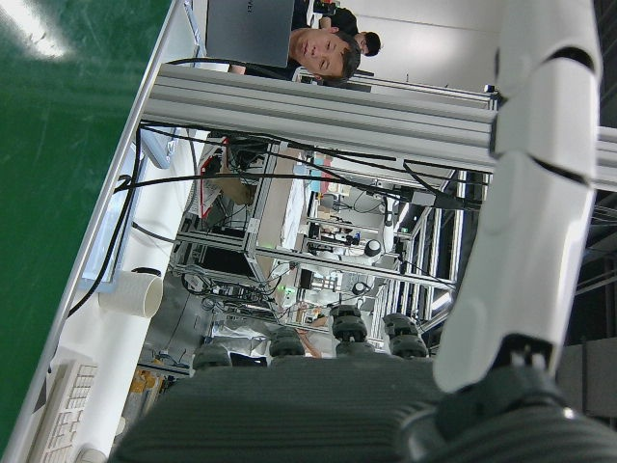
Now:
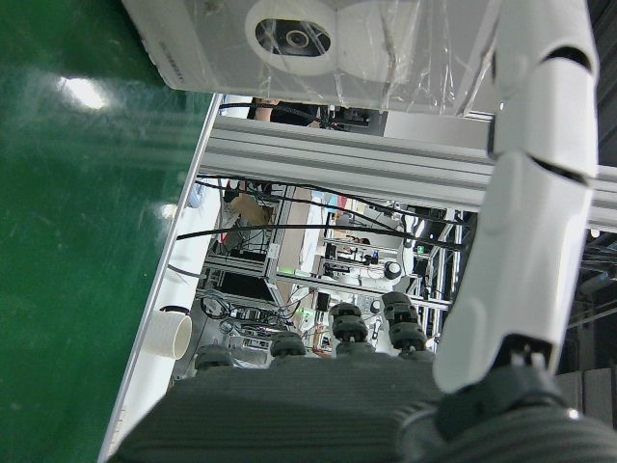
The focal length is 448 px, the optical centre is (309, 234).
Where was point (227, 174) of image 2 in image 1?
[184, 123]
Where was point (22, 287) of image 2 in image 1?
out of view
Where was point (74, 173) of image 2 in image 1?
[3, 74]
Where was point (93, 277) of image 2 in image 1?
[27, 180]
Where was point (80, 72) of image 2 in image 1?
out of view
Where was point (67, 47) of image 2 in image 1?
out of view
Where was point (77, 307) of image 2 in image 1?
[11, 204]
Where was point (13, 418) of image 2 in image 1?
out of view
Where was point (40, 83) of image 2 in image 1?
out of view
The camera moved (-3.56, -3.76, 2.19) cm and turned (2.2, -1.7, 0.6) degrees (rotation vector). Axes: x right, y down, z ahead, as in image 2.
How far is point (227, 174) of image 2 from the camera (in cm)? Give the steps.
Match in image 1: (184, 123)
Lens distortion: small
With the camera's turn undone = (184, 123) rotated by (-2.2, 1.7, -0.6) degrees = (198, 143)
Parallax in y = 143 − 174 = -31 px
Pixels from centre = 143 − 234 = -91 px
Depth = (focal length × move down − pixels from centre × move ahead) ÷ parallax = (448 × (-3.76) − (-91) × 2.19) ÷ (-31) = (-1684.48 − (-199.29)) ÷ (-31) = -1485.19 ÷ (-31) = 47.9 cm
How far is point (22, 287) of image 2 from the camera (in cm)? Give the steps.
Match in image 1: out of view, so can't triangulate
Depth by eye ≈ 16.5 cm
